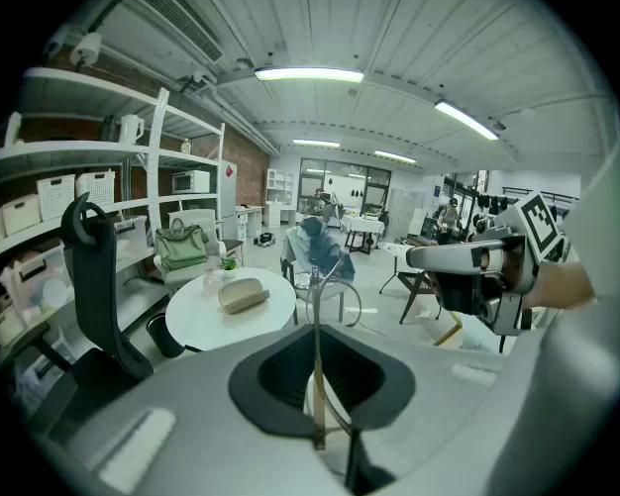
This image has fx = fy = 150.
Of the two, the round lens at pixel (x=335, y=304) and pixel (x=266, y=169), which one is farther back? pixel (x=266, y=169)
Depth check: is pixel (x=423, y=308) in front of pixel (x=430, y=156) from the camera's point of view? yes
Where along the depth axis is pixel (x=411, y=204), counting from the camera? 4.63 m
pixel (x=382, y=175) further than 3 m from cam yes
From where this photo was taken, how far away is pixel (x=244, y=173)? 3.44 m
